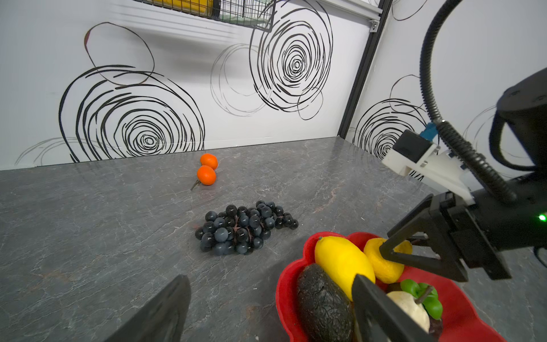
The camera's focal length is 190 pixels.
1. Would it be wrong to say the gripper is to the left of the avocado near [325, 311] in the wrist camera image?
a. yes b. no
b
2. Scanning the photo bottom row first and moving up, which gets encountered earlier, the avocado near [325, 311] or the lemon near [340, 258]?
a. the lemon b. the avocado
b
